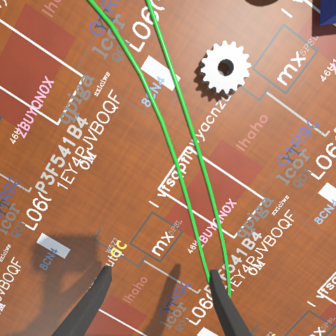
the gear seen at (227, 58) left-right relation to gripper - Right.
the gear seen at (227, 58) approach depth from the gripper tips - 0.055 m.
